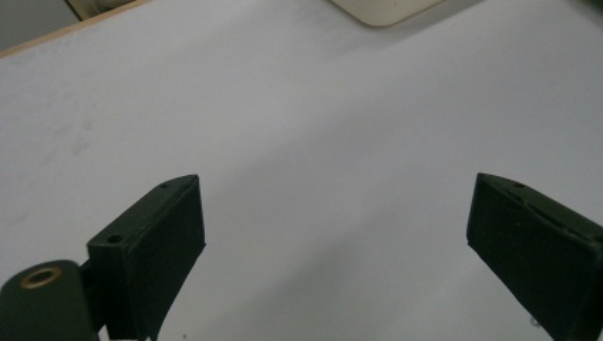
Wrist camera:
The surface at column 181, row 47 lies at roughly twenty-seven centimetres from the camera.
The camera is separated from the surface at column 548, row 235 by seven centimetres.
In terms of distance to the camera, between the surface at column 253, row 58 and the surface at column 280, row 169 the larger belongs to the surface at column 253, row 58.
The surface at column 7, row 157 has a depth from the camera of twenty-two centimetres.
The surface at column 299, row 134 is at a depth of twenty centimetres.
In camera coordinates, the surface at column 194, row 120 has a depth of twenty-two centimetres.
